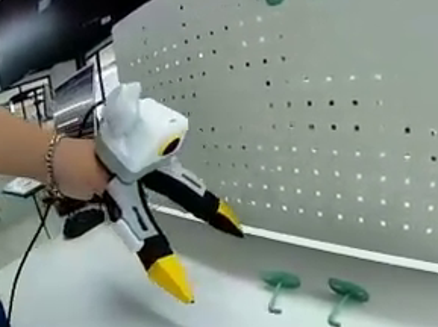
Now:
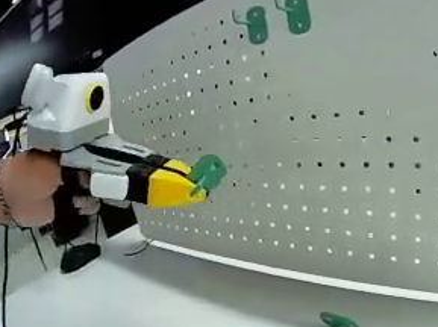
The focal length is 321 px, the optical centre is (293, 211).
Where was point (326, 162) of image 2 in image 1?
[339, 126]
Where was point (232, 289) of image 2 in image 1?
[239, 254]
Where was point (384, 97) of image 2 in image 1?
[401, 61]
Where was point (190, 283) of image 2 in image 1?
[195, 248]
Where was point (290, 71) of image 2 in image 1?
[306, 33]
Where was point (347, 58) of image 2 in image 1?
[365, 21]
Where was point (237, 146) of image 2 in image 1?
[248, 107]
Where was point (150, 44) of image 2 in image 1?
[162, 7]
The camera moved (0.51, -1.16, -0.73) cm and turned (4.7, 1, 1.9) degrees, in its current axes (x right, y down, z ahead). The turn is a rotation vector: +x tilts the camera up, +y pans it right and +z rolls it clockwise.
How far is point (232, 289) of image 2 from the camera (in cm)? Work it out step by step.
In image 1: (239, 254)
Lens distortion: small
With the camera's turn undone = (239, 254) rotated by (-4.7, -1, -1.9) degrees = (234, 283)
Disparity in y = 283 - 289 = -6 px, too small to triangulate
Depth ~ 41.3 cm
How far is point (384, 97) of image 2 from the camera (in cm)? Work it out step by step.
In image 1: (401, 61)
Lens distortion: too large to triangulate
Depth ~ 27.5 cm
